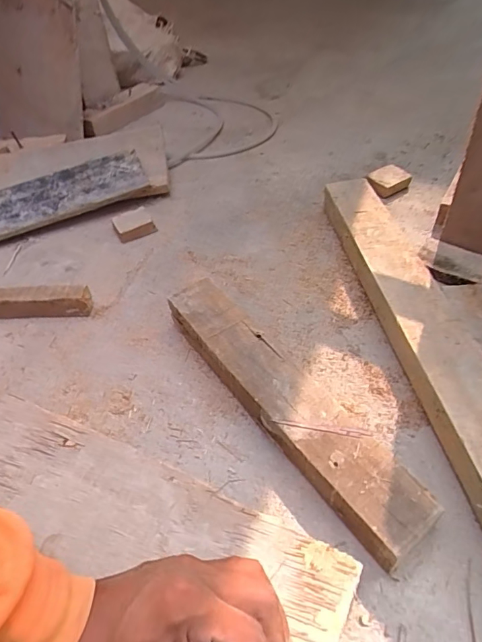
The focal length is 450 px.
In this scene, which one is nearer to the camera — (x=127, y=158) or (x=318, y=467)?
(x=318, y=467)

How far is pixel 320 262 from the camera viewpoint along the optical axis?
562 millimetres

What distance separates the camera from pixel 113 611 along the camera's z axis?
0.796ft

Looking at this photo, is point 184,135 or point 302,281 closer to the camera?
point 302,281

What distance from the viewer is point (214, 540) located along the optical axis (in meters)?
0.33

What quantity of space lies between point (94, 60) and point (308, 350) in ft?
2.54

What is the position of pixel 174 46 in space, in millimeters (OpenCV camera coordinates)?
(-164, -673, 1102)

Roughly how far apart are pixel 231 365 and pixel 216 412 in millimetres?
49

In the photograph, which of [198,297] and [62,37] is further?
[62,37]

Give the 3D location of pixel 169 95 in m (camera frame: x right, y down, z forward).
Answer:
(-0.152, -0.482, 0.962)

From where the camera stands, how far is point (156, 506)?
1.125 ft

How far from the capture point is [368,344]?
46.9 cm

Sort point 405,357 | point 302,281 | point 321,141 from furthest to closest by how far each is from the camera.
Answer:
1. point 321,141
2. point 302,281
3. point 405,357

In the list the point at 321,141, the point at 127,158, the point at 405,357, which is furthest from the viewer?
the point at 321,141

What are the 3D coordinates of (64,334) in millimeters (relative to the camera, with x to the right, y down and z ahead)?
(-200, 15, 508)

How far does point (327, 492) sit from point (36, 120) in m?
0.85

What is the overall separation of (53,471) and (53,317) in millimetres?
215

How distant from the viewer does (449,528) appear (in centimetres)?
34.2

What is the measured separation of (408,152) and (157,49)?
2.273ft

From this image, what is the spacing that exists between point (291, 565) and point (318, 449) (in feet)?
0.28

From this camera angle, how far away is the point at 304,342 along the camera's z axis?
476mm

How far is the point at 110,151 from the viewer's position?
71.0 cm

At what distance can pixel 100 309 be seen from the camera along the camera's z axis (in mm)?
530
